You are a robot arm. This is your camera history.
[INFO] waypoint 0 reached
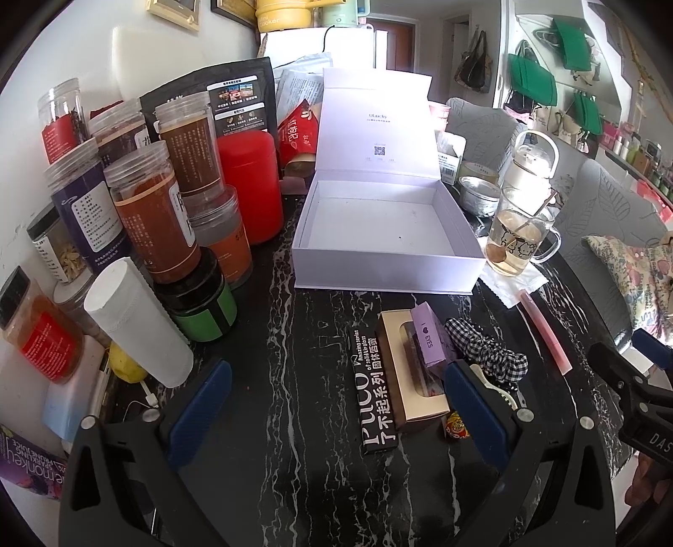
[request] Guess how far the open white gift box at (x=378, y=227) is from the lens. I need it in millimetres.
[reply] 389 millimeters.
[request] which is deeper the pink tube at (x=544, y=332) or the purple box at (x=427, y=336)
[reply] The pink tube, it's more distant.
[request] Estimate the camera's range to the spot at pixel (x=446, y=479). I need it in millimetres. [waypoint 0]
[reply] 157 millimeters, roughly.
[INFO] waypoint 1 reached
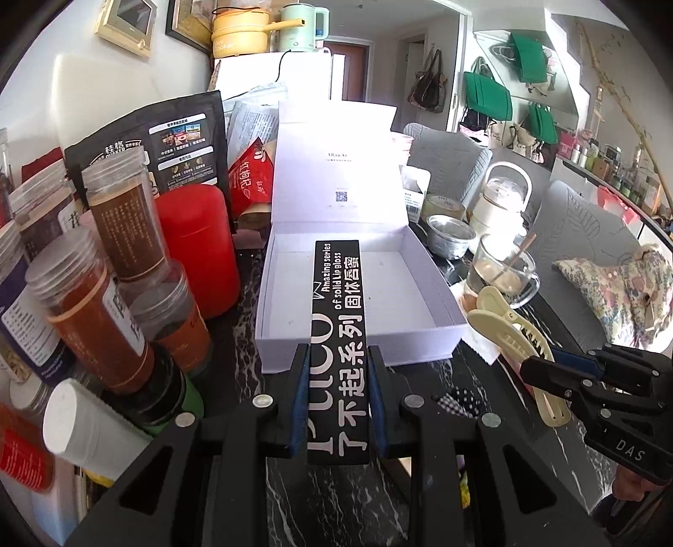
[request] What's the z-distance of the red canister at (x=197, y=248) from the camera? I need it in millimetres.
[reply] About 242 millimeters.
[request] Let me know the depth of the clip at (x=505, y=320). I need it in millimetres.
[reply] Depth: 126 millimeters.
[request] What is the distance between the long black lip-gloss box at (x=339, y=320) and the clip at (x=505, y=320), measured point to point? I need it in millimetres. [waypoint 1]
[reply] I get 98 millimeters.
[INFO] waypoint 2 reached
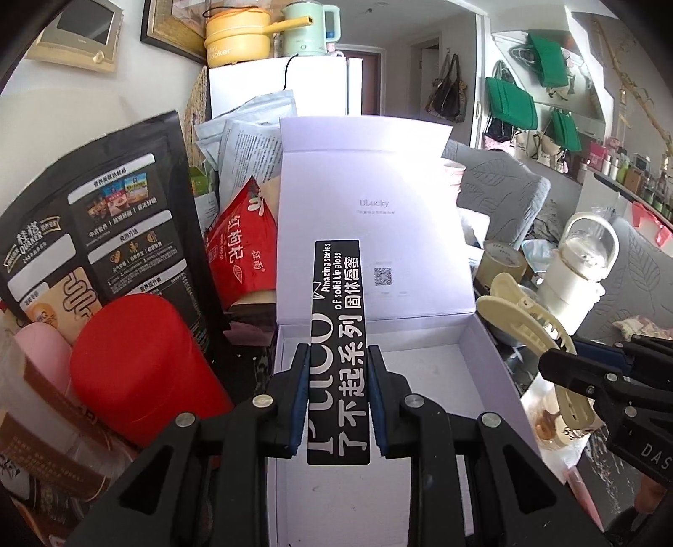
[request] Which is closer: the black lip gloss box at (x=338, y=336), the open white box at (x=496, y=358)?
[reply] The black lip gloss box, I think.
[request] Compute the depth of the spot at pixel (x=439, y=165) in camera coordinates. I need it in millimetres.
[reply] Around 316 millimeters.
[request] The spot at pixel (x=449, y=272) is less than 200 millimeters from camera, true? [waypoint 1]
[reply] Nope
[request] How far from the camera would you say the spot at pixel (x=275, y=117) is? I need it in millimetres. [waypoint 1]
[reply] Approximately 458 millimeters.
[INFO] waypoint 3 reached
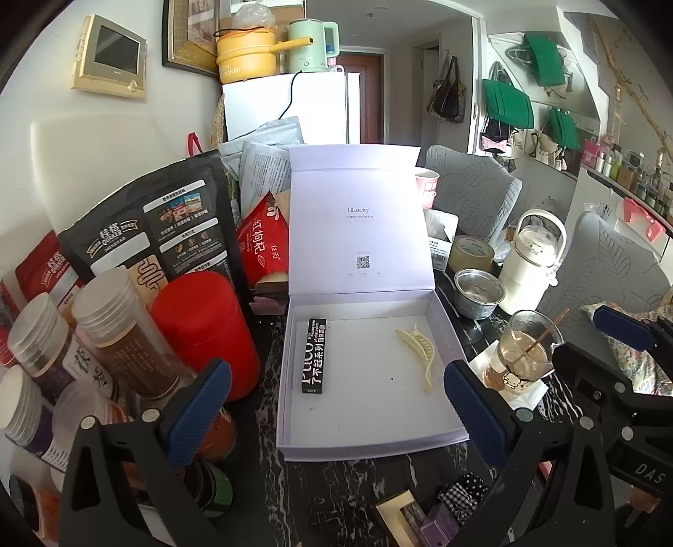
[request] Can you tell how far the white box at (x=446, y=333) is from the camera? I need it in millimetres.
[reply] Maybe 337 millimeters.
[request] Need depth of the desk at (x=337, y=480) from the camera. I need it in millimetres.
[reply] Around 226 millimeters.
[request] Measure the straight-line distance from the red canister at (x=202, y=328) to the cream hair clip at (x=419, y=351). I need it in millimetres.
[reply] About 283 millimeters apart.
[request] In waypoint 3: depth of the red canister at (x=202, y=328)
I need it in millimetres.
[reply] Close to 222 millimeters.
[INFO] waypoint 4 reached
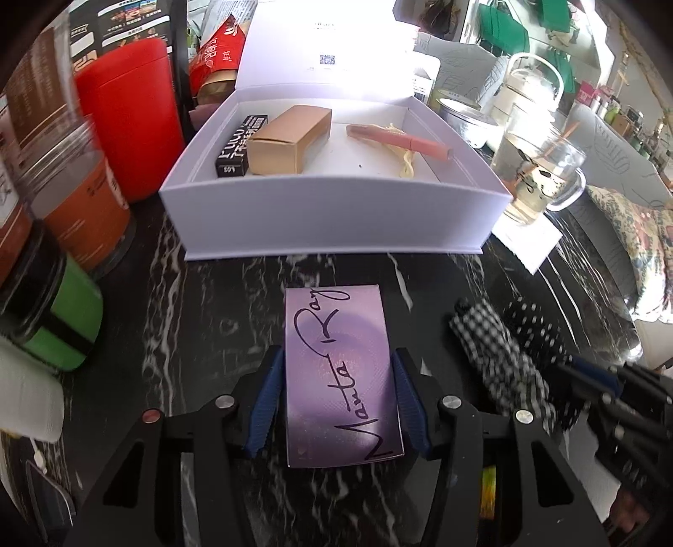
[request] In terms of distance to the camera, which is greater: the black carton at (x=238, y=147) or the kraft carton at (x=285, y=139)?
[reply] the black carton
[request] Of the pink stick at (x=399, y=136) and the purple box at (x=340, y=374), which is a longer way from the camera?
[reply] the pink stick
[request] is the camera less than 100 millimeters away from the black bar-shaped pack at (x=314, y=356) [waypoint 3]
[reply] Nope
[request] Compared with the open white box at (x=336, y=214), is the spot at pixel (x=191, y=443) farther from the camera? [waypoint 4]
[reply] Nope
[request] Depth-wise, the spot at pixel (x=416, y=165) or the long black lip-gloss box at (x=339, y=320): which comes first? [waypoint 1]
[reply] The nearer one is the long black lip-gloss box at (x=339, y=320).
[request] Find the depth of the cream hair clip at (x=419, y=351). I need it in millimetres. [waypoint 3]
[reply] The cream hair clip at (x=419, y=351) sits about 349 millimeters away.
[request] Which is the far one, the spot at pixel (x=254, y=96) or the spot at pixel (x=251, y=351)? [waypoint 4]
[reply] The spot at pixel (x=254, y=96), I'd say.
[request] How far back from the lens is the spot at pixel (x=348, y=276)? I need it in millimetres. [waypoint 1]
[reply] It's about 134 millimeters away.
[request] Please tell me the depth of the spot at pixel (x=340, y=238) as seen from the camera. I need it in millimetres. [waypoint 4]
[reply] It's 161 millimeters away.
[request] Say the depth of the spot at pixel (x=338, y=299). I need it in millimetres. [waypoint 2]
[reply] Roughly 127 millimeters.
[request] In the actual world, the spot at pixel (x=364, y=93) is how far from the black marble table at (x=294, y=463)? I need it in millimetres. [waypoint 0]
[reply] approx 610 millimeters
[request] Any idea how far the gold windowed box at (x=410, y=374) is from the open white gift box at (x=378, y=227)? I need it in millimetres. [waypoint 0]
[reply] It comes to 258 millimeters.
